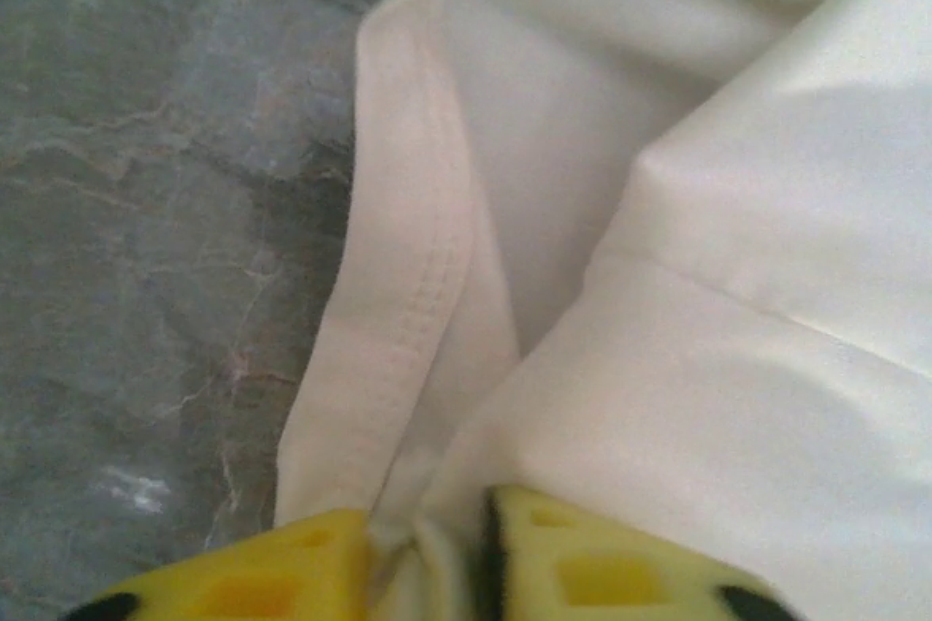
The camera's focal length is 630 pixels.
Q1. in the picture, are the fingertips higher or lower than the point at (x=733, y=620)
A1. higher

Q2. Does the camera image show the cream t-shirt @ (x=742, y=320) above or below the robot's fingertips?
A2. above

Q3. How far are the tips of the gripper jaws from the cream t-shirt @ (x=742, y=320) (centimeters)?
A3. 5.7

